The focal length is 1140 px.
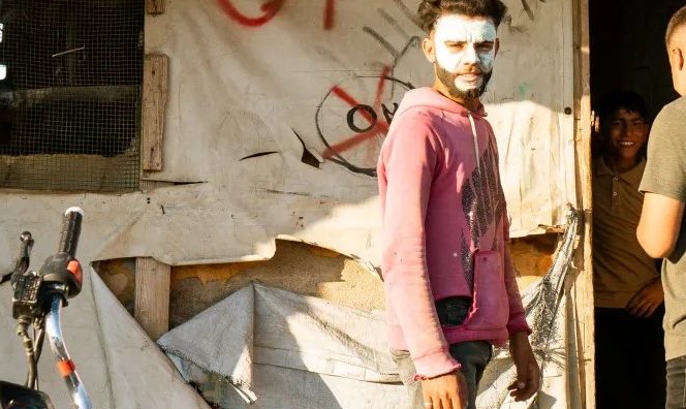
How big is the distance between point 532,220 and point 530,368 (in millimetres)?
1603

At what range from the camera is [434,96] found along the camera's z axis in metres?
3.40

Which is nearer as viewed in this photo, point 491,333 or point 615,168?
point 491,333

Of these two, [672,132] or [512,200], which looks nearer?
[672,132]

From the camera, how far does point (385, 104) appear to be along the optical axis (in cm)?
521

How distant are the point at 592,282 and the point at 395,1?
1.58 meters

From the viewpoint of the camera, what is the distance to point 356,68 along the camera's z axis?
5.21 meters

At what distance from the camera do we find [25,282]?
7.91 feet

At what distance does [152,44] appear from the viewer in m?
5.18

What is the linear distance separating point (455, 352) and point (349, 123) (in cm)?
211

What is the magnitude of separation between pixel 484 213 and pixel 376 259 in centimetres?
174

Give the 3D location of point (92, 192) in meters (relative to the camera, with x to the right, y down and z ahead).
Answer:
(-1.11, -0.05, 5.14)

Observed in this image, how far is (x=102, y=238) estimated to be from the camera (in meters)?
5.08

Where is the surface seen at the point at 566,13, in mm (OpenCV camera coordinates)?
(1032, -880, 5217)

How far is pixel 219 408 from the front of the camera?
5.05 meters

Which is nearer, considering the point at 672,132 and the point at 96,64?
the point at 672,132

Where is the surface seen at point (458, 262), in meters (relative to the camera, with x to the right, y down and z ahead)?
(0.33, 0.17, 3.28)

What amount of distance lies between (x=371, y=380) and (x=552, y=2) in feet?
6.28

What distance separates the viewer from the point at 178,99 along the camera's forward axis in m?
5.18

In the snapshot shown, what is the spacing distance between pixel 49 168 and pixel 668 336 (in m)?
2.98

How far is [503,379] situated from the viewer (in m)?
5.09
